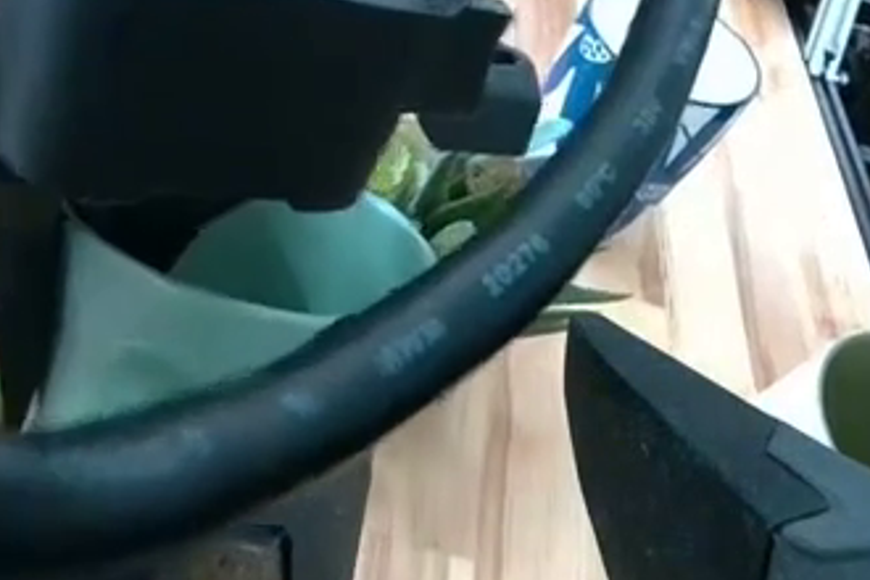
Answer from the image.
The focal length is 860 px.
### Are my finger tips less than 0.53 m off from the blue-flowered mug located at <728, 77>? Answer yes or no.
yes

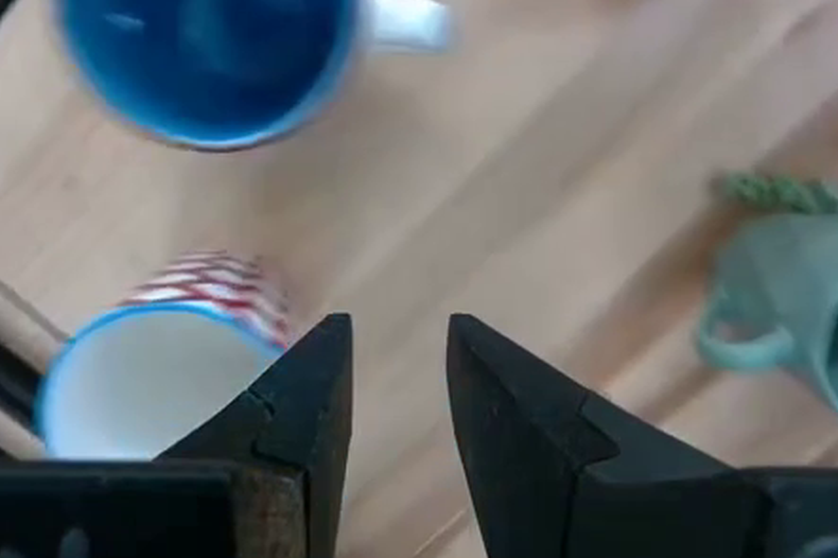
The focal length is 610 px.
### Are my finger tips less than 0.53 m off from the teal mug located at <829, 309>? Answer yes or no.
yes

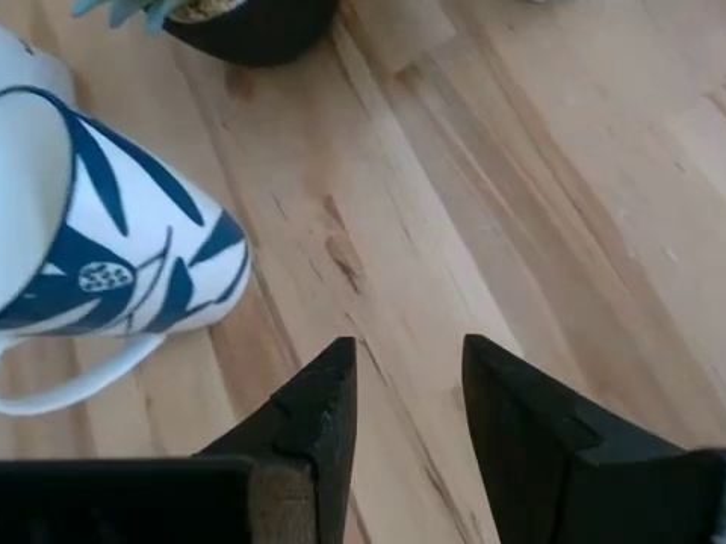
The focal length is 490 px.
### Are my finger tips less than 0.056 m off from the blue-patterned mug located at <73, 242>? Answer yes or no.
no

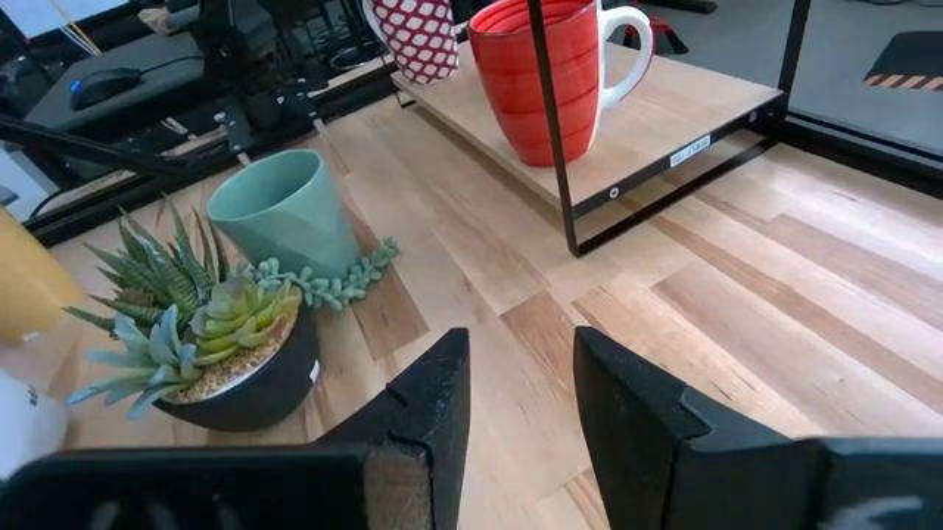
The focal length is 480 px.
### Are my finger tips less than 0.59 m off from the red mug located at <581, 24>? Answer yes or no.
yes

